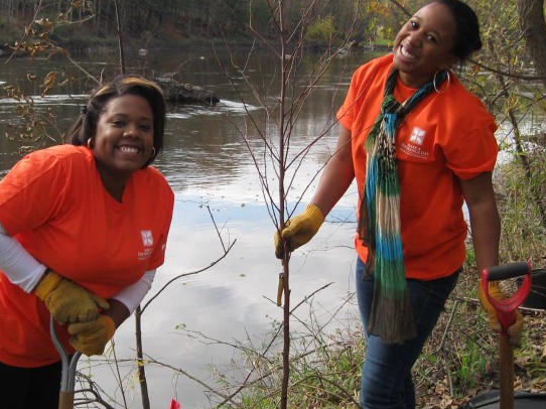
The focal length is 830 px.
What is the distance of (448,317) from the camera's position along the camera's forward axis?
461 centimetres

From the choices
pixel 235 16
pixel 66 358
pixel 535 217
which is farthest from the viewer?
pixel 535 217

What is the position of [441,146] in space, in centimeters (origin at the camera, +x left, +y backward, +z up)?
(-47, -237, 16)

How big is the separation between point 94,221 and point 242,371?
11.8 feet

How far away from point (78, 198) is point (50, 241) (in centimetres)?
14

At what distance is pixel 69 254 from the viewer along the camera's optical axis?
2307mm

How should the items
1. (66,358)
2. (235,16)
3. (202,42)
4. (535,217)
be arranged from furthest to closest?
(202,42), (535,217), (235,16), (66,358)

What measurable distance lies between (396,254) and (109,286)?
0.86 meters

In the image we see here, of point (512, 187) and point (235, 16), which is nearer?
point (235, 16)

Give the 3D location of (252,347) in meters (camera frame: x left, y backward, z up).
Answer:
(0.15, -5.72, -0.98)

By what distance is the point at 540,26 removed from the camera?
5.23m

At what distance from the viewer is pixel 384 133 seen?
245cm

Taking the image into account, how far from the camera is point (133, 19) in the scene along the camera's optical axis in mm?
33456

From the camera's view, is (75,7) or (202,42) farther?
(202,42)

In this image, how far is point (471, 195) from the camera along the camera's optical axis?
2.40 meters

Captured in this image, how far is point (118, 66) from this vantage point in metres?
5.08

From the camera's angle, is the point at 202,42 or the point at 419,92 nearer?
the point at 419,92

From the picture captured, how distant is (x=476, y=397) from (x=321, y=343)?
4.44 feet

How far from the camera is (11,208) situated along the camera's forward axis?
221cm

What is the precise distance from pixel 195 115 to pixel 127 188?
18934 millimetres

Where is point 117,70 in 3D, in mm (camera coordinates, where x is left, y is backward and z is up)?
(977, -5126, 845)

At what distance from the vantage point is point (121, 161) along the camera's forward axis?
240 cm

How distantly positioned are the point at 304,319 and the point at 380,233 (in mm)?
4328
